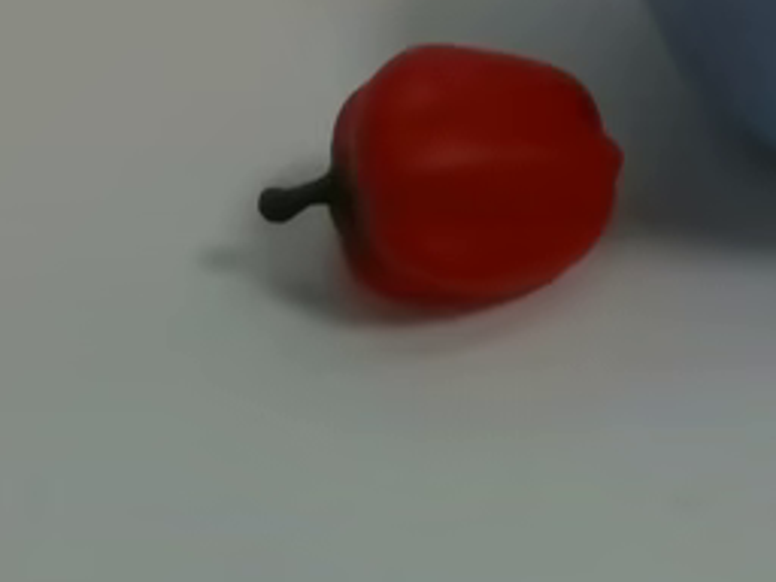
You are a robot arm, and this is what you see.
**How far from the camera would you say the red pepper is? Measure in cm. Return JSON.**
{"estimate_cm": 47.4}

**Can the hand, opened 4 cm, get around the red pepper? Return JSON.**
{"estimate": false}

